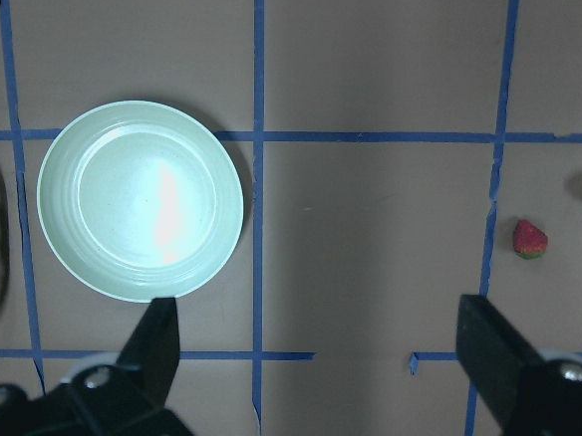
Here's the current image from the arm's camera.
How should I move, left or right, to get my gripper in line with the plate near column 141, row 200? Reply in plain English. To line up with the plate, the gripper must shift left.
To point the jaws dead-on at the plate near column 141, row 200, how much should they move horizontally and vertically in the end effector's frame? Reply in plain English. To line the gripper up with the plate near column 141, row 200 in its own frame, it should move 16.0 cm left and 3.0 cm down.
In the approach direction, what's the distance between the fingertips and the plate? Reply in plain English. The fingertips would draw even with the plate after a forward move of 30.3 cm.
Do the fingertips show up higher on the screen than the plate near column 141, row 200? No.
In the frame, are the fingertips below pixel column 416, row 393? No.
